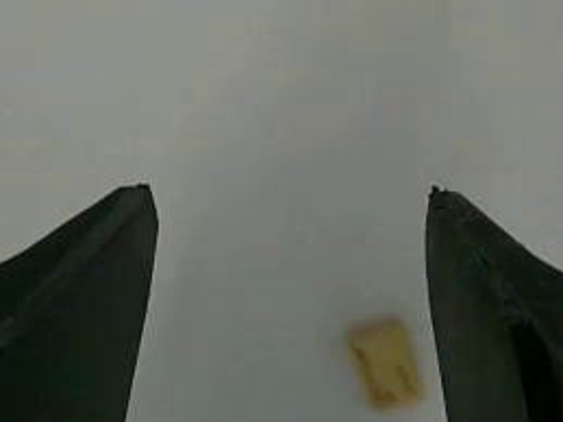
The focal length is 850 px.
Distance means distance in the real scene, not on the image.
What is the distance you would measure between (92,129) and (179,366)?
0.335 feet

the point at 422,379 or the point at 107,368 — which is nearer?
the point at 107,368

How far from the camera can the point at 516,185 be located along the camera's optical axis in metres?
0.310

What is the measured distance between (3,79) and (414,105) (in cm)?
15.0

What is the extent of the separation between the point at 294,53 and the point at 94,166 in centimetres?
8.7

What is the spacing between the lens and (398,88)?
0.985ft

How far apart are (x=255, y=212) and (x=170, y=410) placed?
9.5 centimetres

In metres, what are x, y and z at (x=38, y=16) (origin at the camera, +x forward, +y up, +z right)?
(0.303, 0.070, -0.087)

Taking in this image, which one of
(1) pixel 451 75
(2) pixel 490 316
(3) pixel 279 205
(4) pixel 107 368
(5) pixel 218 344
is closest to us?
(2) pixel 490 316

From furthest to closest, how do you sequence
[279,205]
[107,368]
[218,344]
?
1. [218,344]
2. [279,205]
3. [107,368]

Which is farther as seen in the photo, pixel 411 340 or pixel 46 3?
pixel 411 340

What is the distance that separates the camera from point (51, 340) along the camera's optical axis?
0.101 m

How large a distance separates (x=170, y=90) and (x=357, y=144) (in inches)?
2.78

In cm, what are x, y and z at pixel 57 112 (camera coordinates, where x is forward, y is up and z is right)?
(31.6, 3.7, -8.2)

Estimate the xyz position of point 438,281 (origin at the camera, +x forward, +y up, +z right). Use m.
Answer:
(0.139, -0.011, 0.025)

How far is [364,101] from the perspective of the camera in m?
0.303

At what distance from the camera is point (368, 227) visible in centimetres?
32.2

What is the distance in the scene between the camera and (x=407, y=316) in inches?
13.17

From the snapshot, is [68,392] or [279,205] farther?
[279,205]

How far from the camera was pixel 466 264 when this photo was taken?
0.111 metres

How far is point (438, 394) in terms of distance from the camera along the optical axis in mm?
347

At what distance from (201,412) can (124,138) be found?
11.9 cm

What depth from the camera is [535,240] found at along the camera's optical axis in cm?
31.7
